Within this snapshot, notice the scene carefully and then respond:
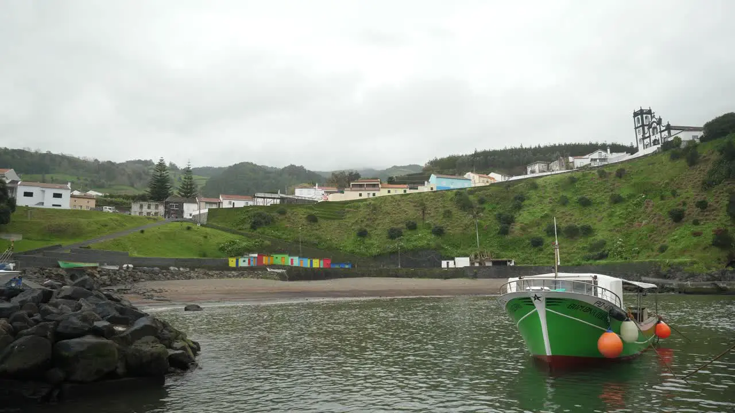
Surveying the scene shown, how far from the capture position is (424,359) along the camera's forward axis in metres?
18.6

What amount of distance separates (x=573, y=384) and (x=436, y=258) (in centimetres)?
6243

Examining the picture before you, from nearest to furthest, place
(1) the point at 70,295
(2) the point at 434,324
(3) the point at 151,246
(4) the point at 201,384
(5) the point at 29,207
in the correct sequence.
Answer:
(4) the point at 201,384, (1) the point at 70,295, (2) the point at 434,324, (3) the point at 151,246, (5) the point at 29,207

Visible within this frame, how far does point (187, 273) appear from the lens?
2151 inches

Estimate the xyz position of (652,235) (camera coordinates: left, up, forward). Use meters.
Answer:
(-43.14, -4.40, 71.75)

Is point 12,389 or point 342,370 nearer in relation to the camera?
point 12,389

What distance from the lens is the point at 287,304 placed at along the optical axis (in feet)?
129

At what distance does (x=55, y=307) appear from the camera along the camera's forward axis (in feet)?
56.0

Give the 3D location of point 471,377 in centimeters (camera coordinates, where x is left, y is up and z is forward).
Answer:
(-344, -567, 1572)

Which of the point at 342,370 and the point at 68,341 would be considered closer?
the point at 68,341

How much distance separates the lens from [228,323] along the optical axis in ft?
92.5

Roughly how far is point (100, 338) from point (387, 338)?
1309cm

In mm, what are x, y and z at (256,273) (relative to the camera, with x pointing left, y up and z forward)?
(13651, -8332, 58438)

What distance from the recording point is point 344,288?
51.8 metres

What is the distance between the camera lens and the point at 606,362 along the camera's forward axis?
17.5m

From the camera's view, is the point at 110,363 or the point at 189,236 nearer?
the point at 110,363

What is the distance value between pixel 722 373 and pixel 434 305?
24.6m

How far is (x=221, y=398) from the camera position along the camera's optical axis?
1361 cm

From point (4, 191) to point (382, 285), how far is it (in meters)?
53.3

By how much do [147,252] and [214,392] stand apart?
2180 inches

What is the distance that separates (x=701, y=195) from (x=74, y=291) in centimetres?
8680

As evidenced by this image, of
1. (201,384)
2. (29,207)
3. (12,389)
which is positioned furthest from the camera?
(29,207)

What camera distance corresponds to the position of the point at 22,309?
15.5m
